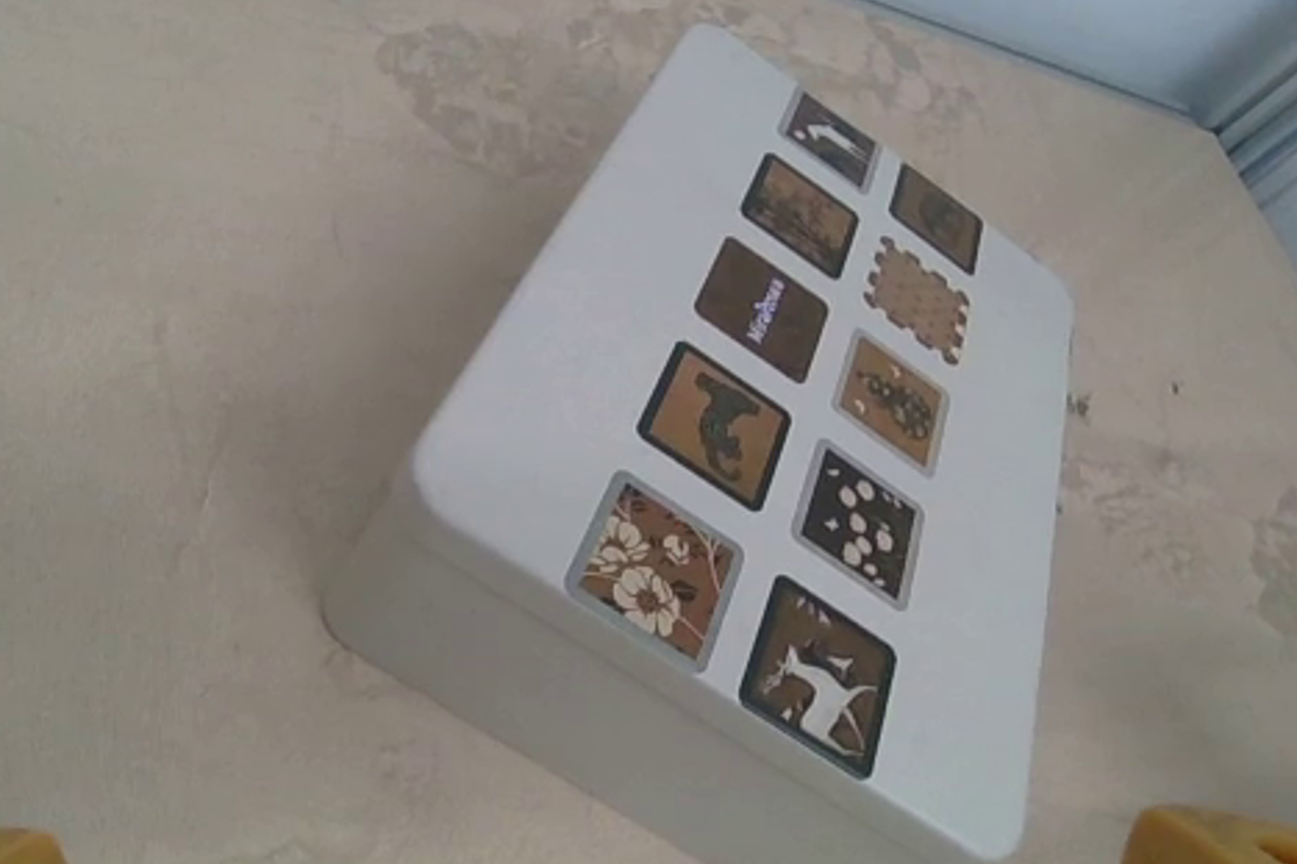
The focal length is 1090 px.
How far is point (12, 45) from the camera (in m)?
0.352
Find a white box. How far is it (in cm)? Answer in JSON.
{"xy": [565, 629], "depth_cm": 25.2}
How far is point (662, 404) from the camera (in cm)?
28.3
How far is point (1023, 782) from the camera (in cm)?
27.7
